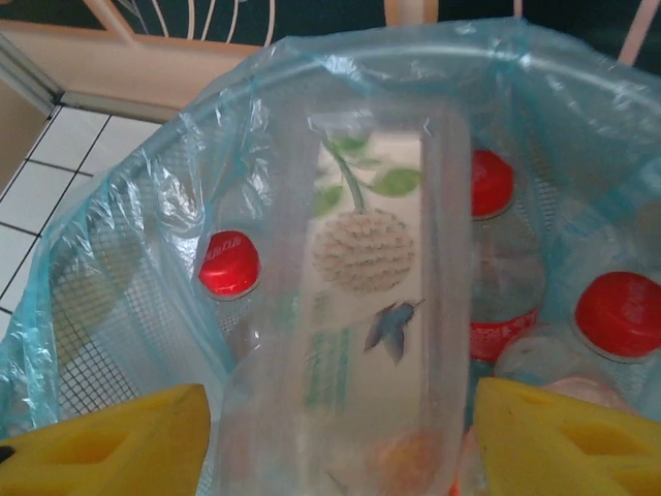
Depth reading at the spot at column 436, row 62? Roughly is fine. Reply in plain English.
The z-distance from the camera to the spot at column 436, row 62 is 0.15 m.
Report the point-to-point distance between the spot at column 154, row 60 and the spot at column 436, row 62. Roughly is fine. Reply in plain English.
The spot at column 436, row 62 lies at a distance from the spot at column 154, row 60 of about 0.47 m.
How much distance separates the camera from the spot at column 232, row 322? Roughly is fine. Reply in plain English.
From the lens, the spot at column 232, row 322 is about 0.21 m away.
